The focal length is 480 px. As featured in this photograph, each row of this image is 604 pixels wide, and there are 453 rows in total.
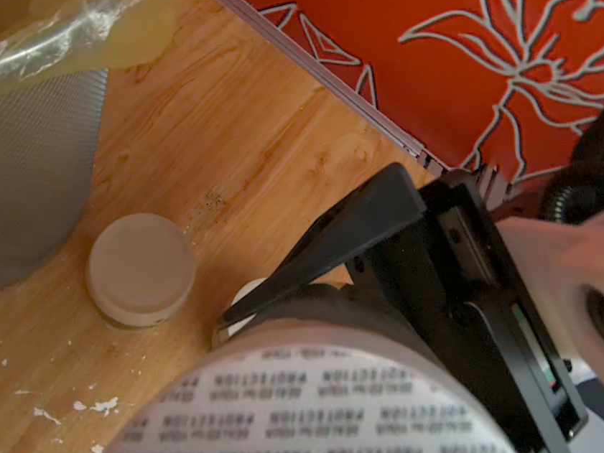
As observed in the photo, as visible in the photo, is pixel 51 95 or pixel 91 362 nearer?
pixel 51 95

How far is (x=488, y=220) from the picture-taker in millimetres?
186

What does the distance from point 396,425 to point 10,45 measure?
0.631ft

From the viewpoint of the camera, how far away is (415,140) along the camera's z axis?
756mm

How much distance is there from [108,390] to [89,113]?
8.77 inches

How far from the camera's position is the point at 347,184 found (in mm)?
606

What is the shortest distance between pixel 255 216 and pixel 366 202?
36.4 cm

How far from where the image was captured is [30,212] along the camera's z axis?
1.106ft

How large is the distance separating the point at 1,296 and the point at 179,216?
0.554 feet

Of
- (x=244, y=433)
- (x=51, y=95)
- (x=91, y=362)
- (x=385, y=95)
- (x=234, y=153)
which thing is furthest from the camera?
(x=385, y=95)

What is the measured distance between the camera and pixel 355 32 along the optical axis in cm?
68.6

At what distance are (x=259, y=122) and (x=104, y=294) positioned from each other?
11.80 inches

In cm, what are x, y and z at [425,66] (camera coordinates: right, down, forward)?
(17.3, -20.9, 67.0)

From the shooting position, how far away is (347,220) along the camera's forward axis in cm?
17.7

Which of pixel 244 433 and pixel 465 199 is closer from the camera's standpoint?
pixel 244 433

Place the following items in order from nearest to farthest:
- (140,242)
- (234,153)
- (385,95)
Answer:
1. (140,242)
2. (234,153)
3. (385,95)

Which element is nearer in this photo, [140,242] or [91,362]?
[140,242]

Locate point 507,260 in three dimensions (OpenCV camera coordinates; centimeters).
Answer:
(7.8, 1.2, 18.3)

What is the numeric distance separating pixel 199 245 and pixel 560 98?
0.478 metres

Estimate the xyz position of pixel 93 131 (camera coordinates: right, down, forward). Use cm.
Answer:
(-14.4, -6.2, 33.7)

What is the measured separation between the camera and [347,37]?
0.700 meters

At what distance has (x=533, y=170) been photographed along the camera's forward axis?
27.25 inches

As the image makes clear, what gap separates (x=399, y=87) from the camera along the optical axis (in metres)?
0.709
